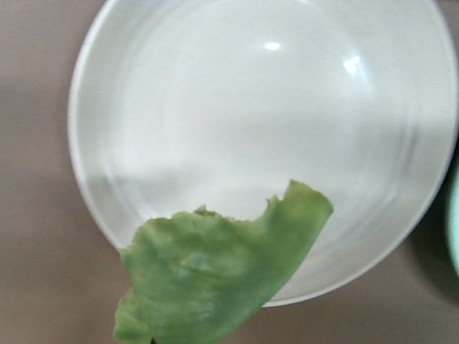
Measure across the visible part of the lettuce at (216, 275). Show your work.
Physical size ≈ 7.0 cm
Endpoints: (121, 301), (309, 250)
Size in the image = sqrt((309 - 121)^2 + (301 - 250)^2) = 195 px
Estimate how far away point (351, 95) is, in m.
0.229
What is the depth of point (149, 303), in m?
0.135
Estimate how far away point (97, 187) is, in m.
0.216
